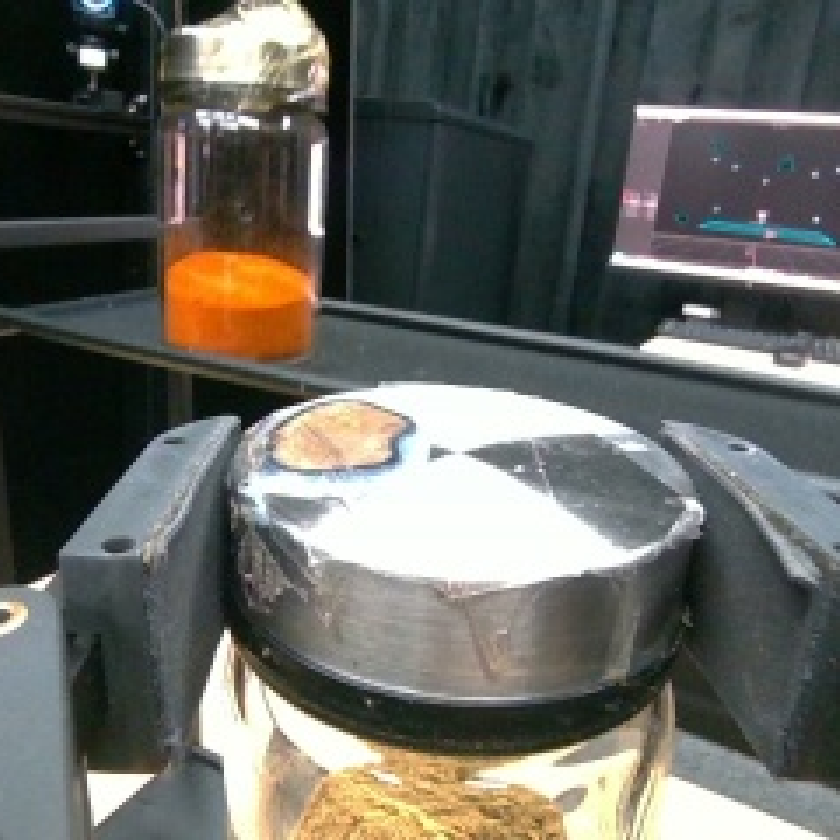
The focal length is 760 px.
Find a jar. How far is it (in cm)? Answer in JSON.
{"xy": [243, 61], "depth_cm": 22.9}
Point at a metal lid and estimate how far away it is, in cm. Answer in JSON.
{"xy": [467, 523], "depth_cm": 7.9}
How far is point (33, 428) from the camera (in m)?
1.47
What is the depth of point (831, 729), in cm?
7.3
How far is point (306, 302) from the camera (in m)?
0.27
